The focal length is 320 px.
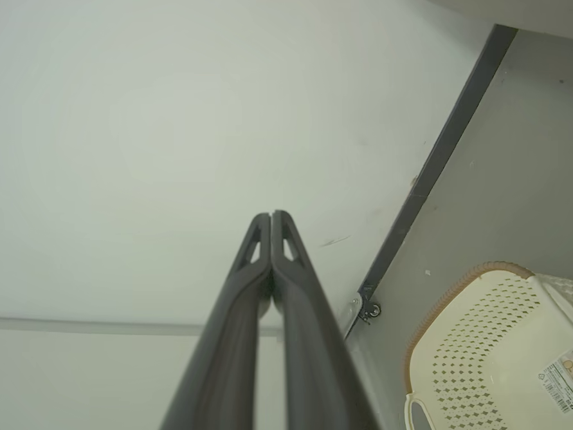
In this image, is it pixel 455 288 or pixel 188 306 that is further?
pixel 188 306

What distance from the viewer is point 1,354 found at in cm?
66.4

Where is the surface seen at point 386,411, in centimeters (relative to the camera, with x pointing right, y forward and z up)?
(23.6, 78.3, -46.4)

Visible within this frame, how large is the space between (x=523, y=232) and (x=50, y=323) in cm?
101.2

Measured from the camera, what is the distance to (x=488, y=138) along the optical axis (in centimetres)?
57.5

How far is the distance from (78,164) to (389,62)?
1.804 feet

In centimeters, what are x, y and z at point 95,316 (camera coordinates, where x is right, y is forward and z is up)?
(-48.9, 77.7, -26.1)

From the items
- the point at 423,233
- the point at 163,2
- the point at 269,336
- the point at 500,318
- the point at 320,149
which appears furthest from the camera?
the point at 269,336

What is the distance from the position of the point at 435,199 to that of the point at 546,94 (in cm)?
25.6

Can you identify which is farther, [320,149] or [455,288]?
[320,149]

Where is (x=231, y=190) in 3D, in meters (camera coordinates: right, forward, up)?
(-0.108, 0.615, 0.047)

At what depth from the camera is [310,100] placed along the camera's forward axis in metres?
0.53

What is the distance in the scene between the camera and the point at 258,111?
527 mm

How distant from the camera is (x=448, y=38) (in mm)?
513

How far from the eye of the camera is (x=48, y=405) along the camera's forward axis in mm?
626

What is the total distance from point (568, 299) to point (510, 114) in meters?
0.33

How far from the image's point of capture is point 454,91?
57.3 cm

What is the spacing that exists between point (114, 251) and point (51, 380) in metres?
0.33

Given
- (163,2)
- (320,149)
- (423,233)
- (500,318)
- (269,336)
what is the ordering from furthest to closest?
(269,336), (423,233), (320,149), (500,318), (163,2)

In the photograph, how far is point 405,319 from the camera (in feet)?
2.47

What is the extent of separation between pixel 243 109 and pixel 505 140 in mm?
429

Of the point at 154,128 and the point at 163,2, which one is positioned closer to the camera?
the point at 163,2

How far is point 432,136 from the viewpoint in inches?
24.48
